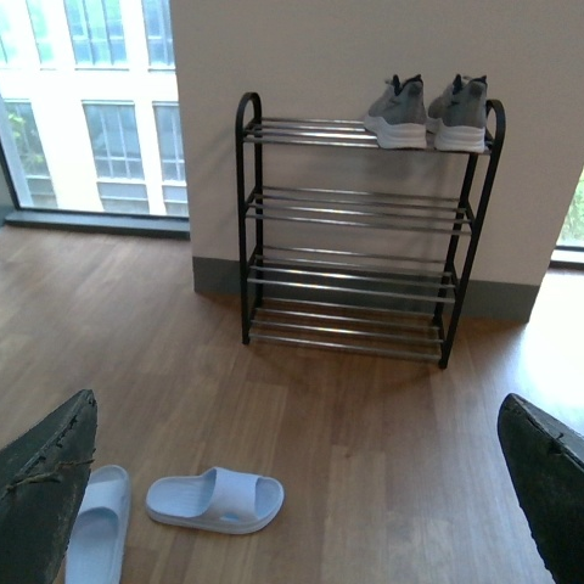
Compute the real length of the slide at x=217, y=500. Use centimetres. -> 22.0
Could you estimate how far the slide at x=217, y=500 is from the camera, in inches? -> 30.2
